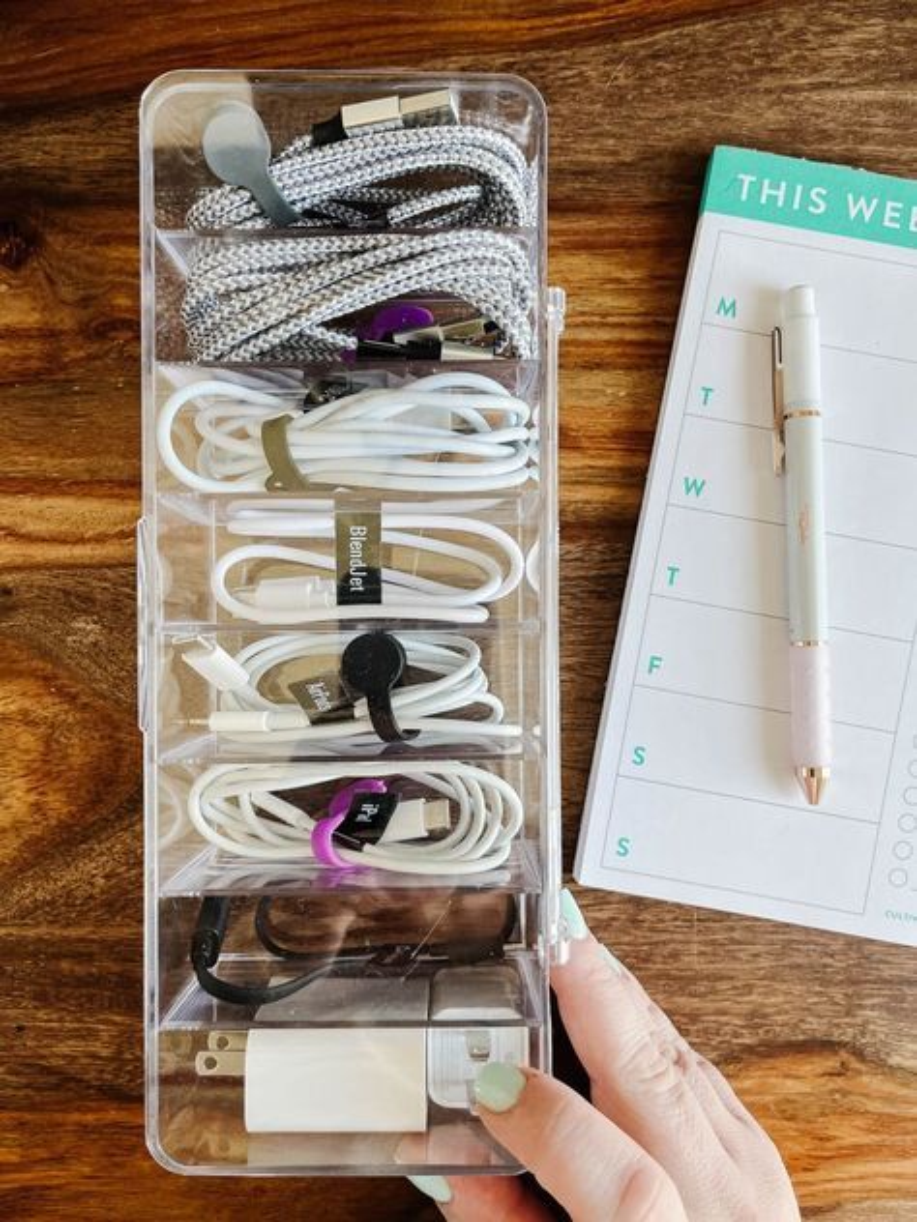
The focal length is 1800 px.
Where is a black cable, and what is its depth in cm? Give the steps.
Pixel: (322, 965)
Edges: (190, 958), (503, 946)
Size in pixels = √((503 - 190)² + (958 - 946)²) = 313 px
Real size ≈ 8.3 cm
Distance from the camera = focal length · real size / size in pixels = 1800 · 8.3 / 313 = 47.7 cm
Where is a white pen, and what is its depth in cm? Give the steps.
Pixel: (805, 536)
Edges: (798, 285), (813, 803)
Size in pixels = √((813 - 798)² + (803 - 285)²) = 518 px
Real size ≈ 14.6 cm
Distance from the camera = focal length · real size / size in pixels = 1800 · 14.6 / 518 = 50.7 cm
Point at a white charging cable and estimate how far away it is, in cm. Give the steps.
Pixel: (358, 437)
Edges: (157, 437), (529, 437)
Size in pixels = 529 - 157 = 372 px
Real size ≈ 9.4 cm
Distance from the camera = focal length · real size / size in pixels = 1800 · 9.4 / 372 = 45.5 cm
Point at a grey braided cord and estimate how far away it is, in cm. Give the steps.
Pixel: (345, 285)
Edges: (182, 304), (531, 273)
Size in pixels = √((531 - 182)² + (304 - 273)²) = 350 px
Real size ≈ 8.9 cm
Distance from the camera = focal length · real size / size in pixels = 1800 · 8.9 / 350 = 45.8 cm
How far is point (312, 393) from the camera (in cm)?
46.2
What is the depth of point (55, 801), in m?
0.52
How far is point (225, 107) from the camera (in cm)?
46.6
